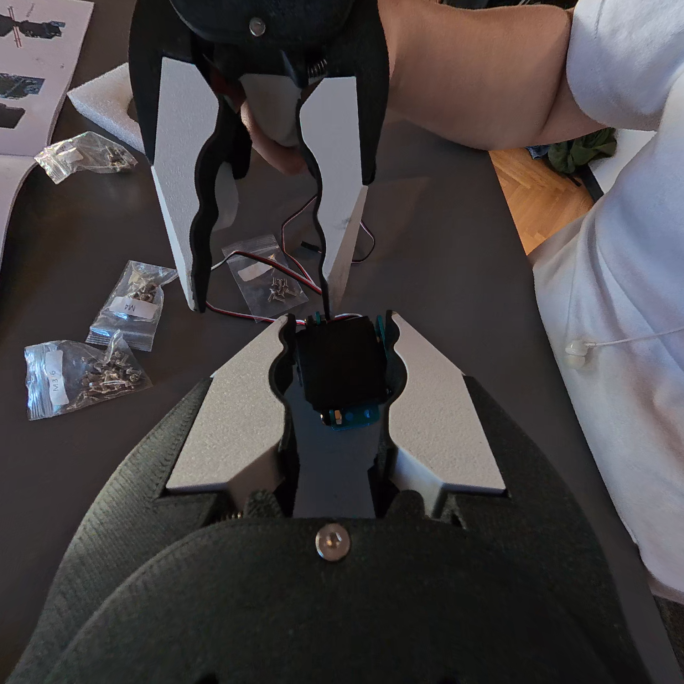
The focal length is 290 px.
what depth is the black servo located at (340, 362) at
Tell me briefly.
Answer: 13.8 centimeters from the camera.
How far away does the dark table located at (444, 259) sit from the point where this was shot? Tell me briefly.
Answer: Close to 24.7 centimeters.
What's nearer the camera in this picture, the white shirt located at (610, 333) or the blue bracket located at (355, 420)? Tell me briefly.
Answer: The blue bracket is nearer the lens.
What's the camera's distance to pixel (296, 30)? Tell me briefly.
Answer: About 11.1 centimeters from the camera.
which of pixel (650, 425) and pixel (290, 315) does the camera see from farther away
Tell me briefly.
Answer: Pixel (650, 425), by depth.
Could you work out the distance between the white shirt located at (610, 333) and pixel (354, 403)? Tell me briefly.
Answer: Straight line: 18.1 centimeters.
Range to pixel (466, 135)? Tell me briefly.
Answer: About 27.4 centimeters from the camera.
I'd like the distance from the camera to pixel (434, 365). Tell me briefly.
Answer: Pixel (434, 365) sits about 9.7 centimeters away.
